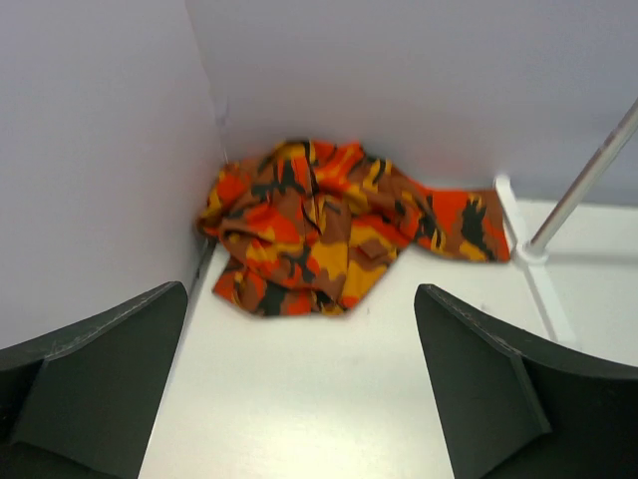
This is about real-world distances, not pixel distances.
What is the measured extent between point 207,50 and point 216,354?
1.640 feet

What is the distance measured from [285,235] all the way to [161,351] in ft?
1.861

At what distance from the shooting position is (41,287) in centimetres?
37.2

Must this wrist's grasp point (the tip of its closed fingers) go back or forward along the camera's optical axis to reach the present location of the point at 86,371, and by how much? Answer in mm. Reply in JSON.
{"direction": "back", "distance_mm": 63}

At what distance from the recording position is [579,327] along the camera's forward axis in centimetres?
60.8

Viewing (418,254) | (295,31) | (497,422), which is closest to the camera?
(497,422)

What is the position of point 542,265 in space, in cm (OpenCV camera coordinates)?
(39.2, 3.5, 66.5)

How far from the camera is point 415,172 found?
2.627ft

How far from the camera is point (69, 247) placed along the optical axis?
0.404m

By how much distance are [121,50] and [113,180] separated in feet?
0.503

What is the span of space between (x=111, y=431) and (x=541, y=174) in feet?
2.795

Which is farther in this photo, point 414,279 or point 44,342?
point 414,279

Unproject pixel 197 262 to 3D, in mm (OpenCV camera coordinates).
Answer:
(-220, 32, 732)

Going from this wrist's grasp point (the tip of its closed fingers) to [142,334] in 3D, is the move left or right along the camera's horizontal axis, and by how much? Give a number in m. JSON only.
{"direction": "left", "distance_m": 0.045}

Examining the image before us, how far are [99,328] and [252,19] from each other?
625mm

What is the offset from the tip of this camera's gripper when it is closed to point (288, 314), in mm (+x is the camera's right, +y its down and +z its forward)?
(-38, 95, 484)

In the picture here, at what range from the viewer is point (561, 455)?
0.215 ft

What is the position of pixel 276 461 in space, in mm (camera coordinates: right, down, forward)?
(-51, 287, 514)

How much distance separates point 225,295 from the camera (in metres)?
0.653

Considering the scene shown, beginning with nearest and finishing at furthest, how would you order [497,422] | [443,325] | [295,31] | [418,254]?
1. [497,422]
2. [443,325]
3. [295,31]
4. [418,254]

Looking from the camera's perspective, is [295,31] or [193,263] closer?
[295,31]

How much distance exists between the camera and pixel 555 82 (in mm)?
612

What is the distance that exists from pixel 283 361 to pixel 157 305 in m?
0.498

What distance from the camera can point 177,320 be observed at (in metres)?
0.144

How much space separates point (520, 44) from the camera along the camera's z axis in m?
0.573

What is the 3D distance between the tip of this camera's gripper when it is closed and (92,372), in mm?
77

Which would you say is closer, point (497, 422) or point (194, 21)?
point (497, 422)
